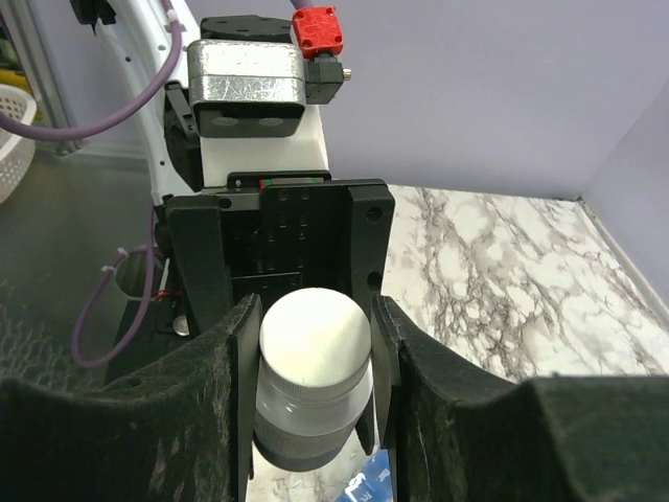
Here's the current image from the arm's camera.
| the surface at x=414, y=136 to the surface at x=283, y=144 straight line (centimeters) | 63 |
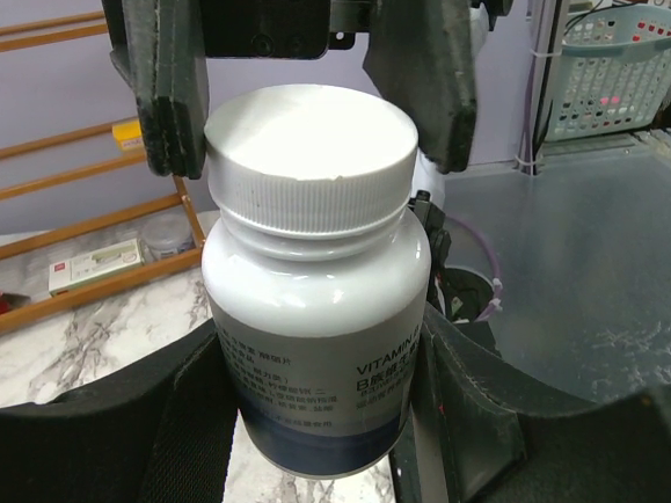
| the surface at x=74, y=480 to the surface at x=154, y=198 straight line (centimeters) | 73 |
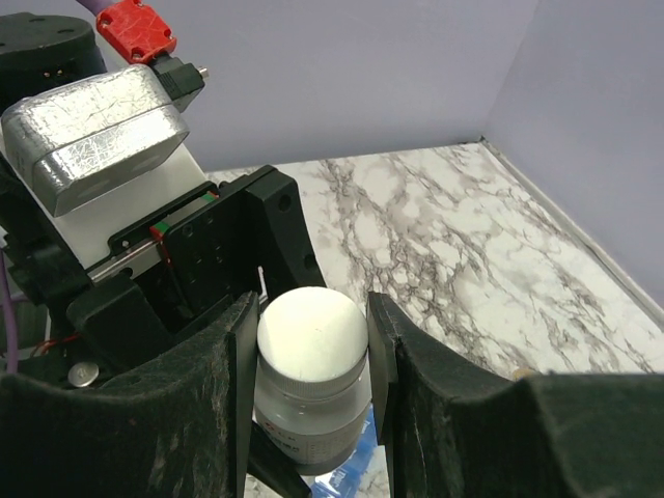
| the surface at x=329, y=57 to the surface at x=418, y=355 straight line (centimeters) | 67 |
